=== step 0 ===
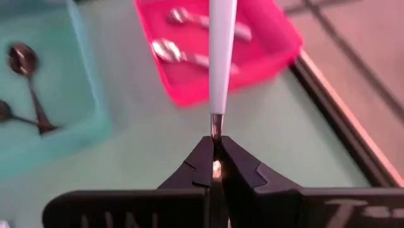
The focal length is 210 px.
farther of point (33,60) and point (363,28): point (363,28)
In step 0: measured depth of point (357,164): 25.9 cm
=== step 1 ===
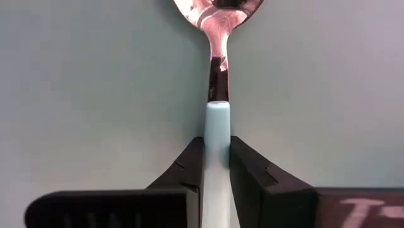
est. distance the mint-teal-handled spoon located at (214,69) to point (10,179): 11.5 cm
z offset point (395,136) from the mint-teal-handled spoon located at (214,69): 3.2 cm
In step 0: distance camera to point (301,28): 152.9 cm
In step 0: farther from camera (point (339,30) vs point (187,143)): point (339,30)
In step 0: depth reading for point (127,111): 29.1 cm
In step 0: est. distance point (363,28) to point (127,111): 192.9 cm
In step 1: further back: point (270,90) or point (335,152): point (335,152)
